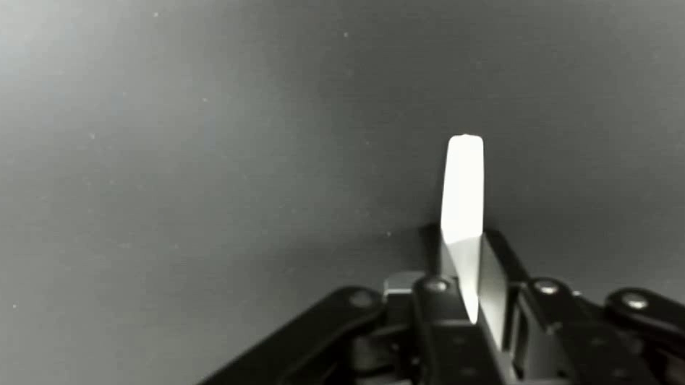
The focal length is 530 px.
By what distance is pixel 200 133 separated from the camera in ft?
0.518

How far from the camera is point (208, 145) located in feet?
0.523

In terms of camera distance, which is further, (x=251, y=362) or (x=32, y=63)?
(x=32, y=63)

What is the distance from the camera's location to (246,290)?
178 mm

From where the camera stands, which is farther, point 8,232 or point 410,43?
point 8,232

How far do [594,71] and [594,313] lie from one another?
0.234ft

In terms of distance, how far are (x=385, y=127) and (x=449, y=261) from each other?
0.156 ft

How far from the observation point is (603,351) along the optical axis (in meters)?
0.093

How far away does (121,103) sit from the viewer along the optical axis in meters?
0.155

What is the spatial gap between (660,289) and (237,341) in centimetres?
14.8

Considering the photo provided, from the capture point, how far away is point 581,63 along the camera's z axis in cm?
15.0

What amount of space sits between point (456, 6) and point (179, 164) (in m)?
0.092

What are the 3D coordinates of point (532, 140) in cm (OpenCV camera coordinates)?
(5.8, -1.6, 15.9)

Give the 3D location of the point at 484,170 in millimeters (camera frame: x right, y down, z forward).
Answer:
(44, -7, 162)

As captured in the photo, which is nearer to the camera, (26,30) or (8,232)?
(26,30)

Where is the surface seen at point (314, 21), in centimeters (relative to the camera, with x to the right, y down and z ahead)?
(-0.8, -4.7, 14.7)

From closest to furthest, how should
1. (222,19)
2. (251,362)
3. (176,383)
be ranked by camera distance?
(251,362)
(222,19)
(176,383)

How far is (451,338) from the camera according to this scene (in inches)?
3.87

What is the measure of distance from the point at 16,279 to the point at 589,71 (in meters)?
0.189

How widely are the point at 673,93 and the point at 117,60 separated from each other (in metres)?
0.160

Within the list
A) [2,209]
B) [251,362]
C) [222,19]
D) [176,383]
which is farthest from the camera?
[176,383]

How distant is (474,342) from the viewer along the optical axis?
9.7 centimetres

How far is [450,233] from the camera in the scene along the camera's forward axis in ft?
0.544
